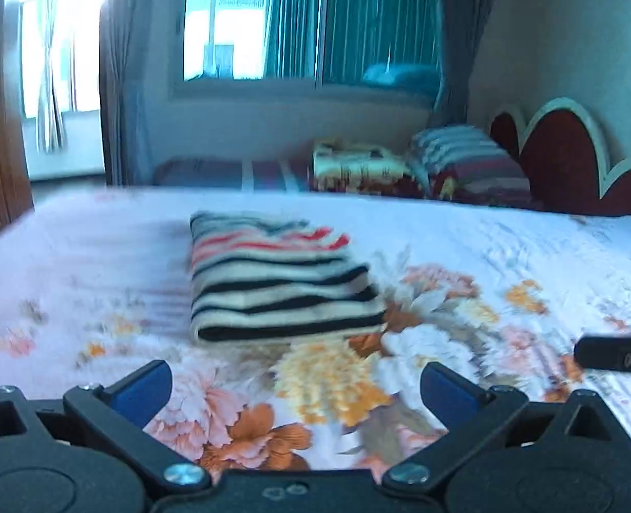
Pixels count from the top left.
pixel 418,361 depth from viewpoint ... 0.40 meters
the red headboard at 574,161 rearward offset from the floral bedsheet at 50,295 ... 1.11 meters
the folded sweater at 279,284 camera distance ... 0.44 meters
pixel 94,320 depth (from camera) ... 0.39 meters
